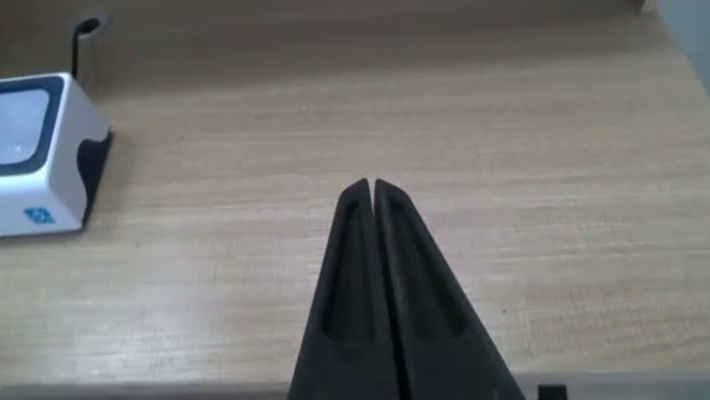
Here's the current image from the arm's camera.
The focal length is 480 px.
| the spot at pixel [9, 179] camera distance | 32.4 cm. |
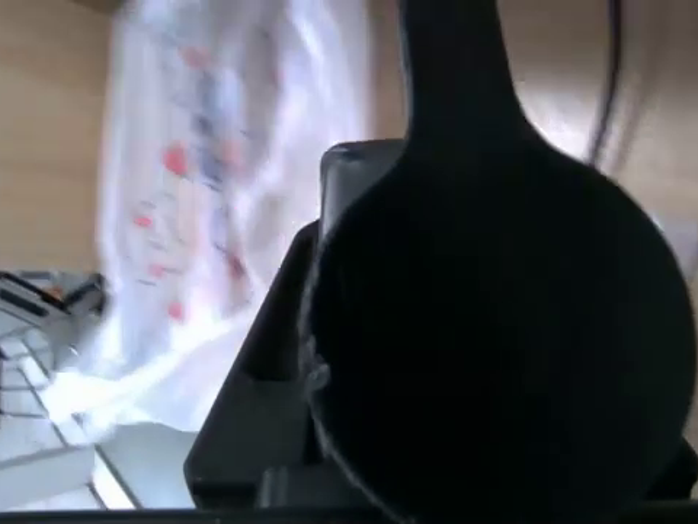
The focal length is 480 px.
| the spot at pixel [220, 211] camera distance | 36.4 cm. |
